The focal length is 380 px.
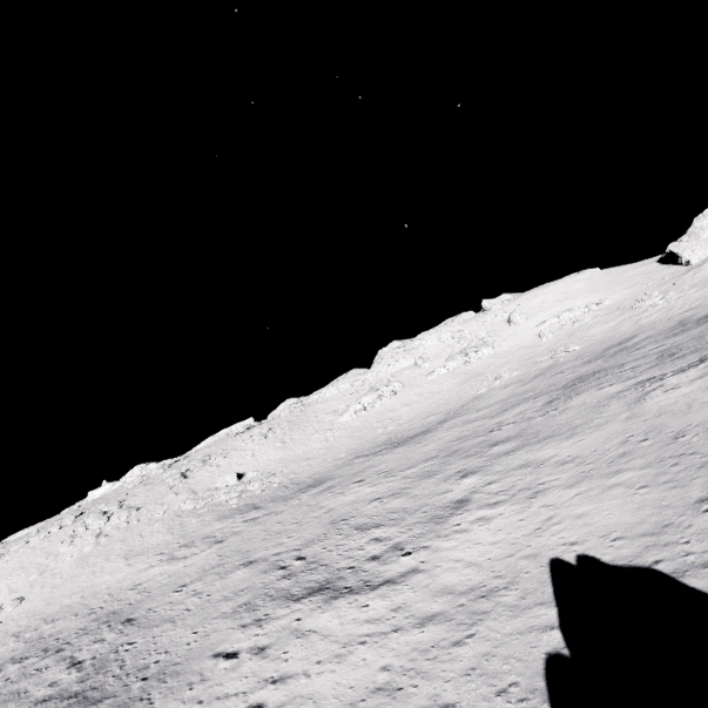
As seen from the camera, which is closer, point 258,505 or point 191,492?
point 258,505

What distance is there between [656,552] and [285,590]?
14434 mm

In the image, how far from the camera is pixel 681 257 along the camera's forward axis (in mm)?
54140

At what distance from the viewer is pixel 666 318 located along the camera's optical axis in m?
40.2

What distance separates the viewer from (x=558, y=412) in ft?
80.6

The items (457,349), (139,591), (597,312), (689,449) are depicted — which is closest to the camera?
(689,449)

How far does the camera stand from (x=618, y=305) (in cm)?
5308

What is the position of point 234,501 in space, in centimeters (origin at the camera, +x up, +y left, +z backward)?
(-1511, 1223, -3830)

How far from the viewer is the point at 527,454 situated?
68.2 ft

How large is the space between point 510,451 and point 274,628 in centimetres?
1526

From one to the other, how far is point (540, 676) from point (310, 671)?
6.97 meters

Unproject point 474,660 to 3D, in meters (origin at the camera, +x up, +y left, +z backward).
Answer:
(-8.12, -3.19, -10.09)

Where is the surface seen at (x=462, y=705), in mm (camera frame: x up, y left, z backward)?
(-8280, -2535, -8990)

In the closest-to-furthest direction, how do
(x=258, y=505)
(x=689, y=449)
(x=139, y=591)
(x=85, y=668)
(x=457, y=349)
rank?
(x=689, y=449) < (x=85, y=668) < (x=139, y=591) < (x=258, y=505) < (x=457, y=349)

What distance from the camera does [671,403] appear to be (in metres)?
18.1

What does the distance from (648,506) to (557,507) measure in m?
3.17

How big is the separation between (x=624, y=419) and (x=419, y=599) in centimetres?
1369

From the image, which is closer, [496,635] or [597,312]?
[496,635]

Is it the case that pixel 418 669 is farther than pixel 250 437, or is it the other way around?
pixel 250 437

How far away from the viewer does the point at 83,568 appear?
110ft

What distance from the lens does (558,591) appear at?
1116 cm

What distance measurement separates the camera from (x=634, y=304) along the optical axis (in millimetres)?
49865

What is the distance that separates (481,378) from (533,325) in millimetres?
16964
